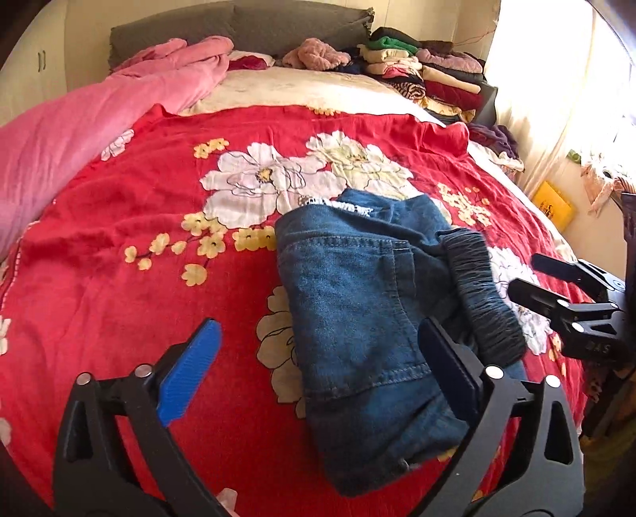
<question>Point <410, 61> — depth? No need to be exact. Don't use digits.</question>
<answer>one thousand one hundred eighty-one millimetres</answer>
<question>What is the depth value of point <245, 130>? No need to be exact. Don't use digits.</question>
<answer>three hundred twenty-one millimetres</answer>
<question>Which is nearest the camera out of point <505, 290> and point <474, 321>?</question>
<answer>point <474, 321></answer>
<question>Find the distance between point <346, 382> and the camera. No need to be exact. Don't use digits.</question>
<answer>one hundred eleven millimetres</answer>
<question>What's the z-distance of point <513, 352> from the camera? No need to be exact. Don't use digits.</question>
<answer>one hundred three millimetres</answer>
<question>Depth estimate for point <382, 378>, please. No need to be exact. Don't use digits.</question>
<answer>one hundred nine millimetres</answer>
<question>how far is point <505, 290> from point <346, 382> in real life
No need to be exact. Don't use digits.</question>
<answer>two hundred seven millimetres</answer>
